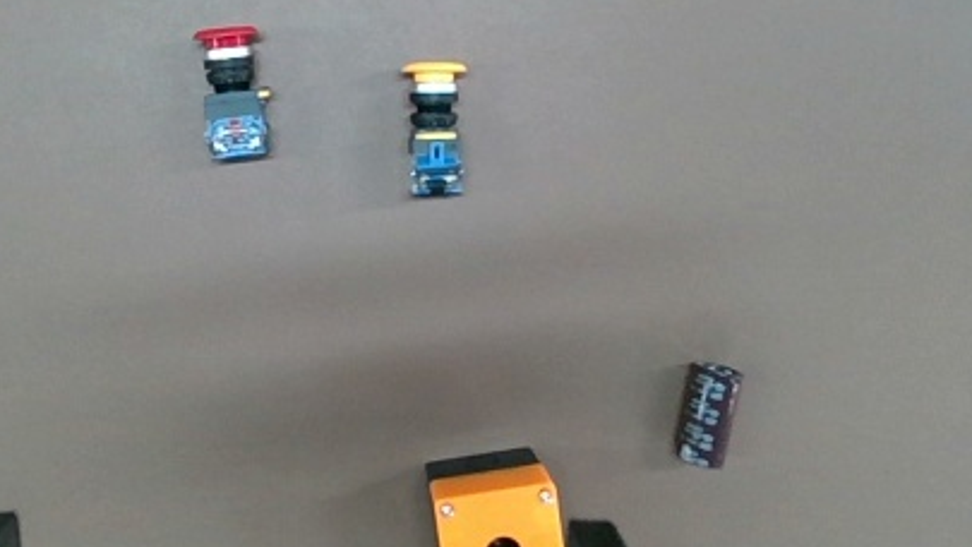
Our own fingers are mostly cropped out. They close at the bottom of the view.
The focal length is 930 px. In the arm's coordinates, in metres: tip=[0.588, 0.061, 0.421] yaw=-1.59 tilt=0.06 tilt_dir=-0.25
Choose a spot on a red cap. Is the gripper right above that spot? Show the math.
Red cap: at (222, 34)
Going straight down, the gripper lands at: (331, 261)
Gap right in the image: about -0.062 m
Gap up in the image: about 0.139 m
Image right, in the arm's axes = (cos(yaw), sin(yaw)) = (cos(-1.59), sin(-1.59)) = (-0.019, -1.000)
Image up, in the arm's axes = (-sin(yaw), cos(yaw)) = (1.000, -0.019)
Move = gap right * image right + gap up * image up = -0.062 * (-0.019, -1.000) + 0.139 * (1.000, -0.019) = (0.140, 0.059) m
Goal = tip + move = (0.588, 0.061) + (0.140, 0.059) = (0.728, 0.120) m
Length of the move = sqrt(0.140^2 + 0.059^2) = 0.152 m
Lined up (within 0.02 m)? 0.152 >= 0.02, so no
